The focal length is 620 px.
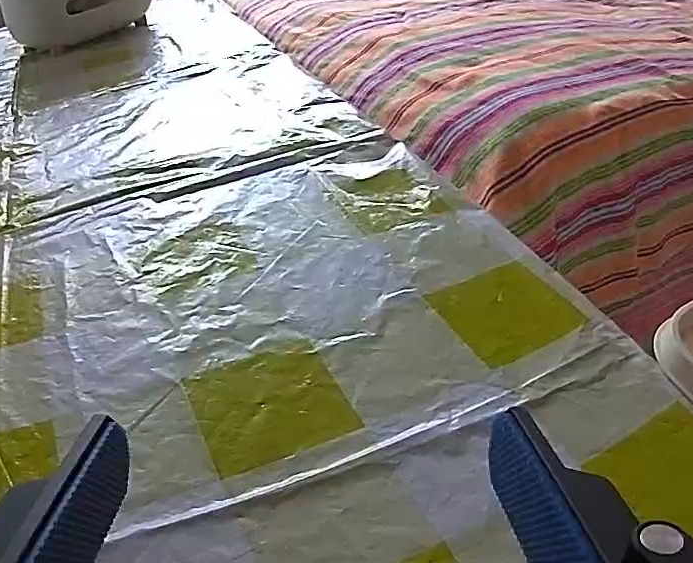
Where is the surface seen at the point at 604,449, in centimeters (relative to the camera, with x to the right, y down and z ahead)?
(9.3, 6.0, 20.1)

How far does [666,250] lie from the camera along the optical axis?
50.2 centimetres

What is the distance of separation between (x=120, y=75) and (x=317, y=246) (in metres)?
0.385

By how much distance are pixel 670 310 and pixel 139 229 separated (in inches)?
19.00

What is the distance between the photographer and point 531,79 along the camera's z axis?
0.483 m

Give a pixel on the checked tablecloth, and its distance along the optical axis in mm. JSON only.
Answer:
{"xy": [130, 280], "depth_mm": 293}

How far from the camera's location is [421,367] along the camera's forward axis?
0.240m

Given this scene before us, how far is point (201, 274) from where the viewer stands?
11.65 inches

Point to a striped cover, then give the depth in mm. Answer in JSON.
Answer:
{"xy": [610, 80], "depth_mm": 488}

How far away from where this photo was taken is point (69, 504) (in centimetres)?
8.5

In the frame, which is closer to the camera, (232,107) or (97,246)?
(97,246)

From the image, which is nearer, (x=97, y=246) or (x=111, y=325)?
(x=111, y=325)

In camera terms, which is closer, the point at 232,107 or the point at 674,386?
the point at 674,386

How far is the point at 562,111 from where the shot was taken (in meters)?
0.433

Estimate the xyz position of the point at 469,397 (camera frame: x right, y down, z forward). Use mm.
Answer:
(46, 44, 226)

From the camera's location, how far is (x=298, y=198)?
0.351m

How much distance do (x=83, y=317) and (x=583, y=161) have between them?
0.346 m

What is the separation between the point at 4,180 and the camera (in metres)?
0.397

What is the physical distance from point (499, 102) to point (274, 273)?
256mm
